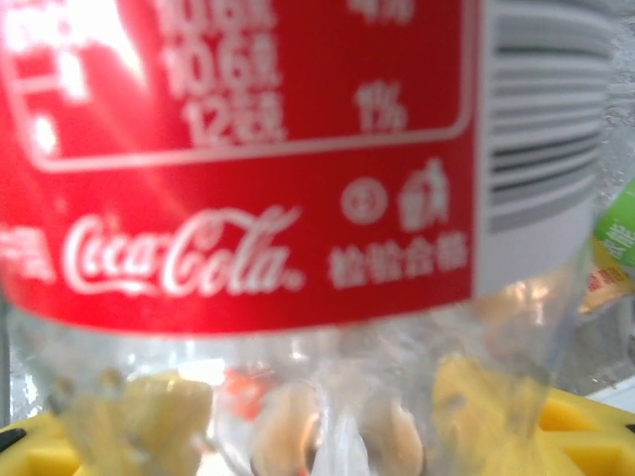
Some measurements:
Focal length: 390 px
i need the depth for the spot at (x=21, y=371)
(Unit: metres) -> That's 0.294 metres.
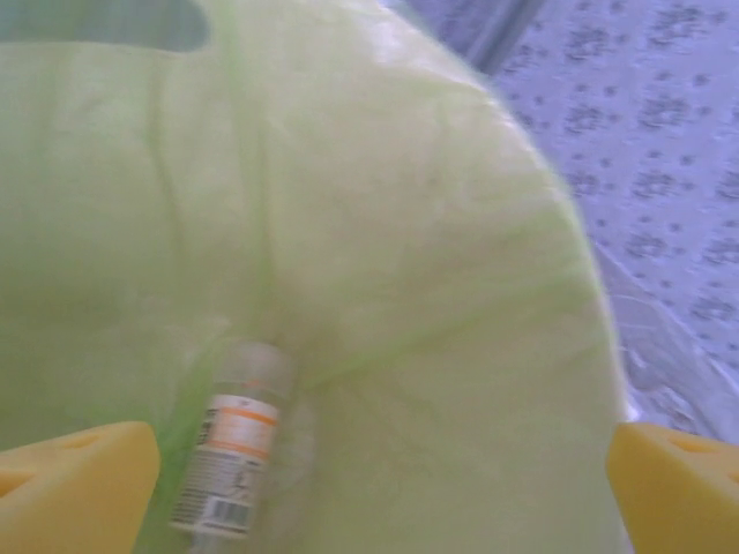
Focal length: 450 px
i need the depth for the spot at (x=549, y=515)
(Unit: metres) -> That's 0.139 metres.
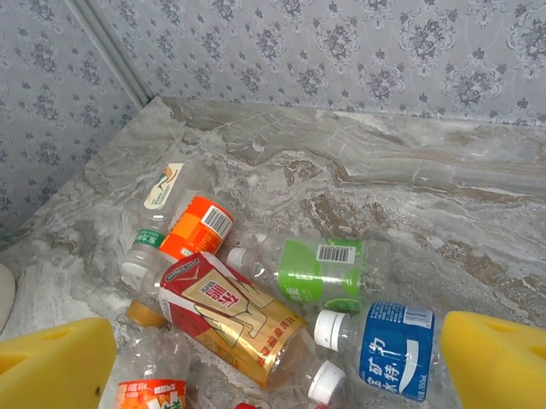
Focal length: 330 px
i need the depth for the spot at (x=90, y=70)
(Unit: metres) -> That's 0.668 metres.
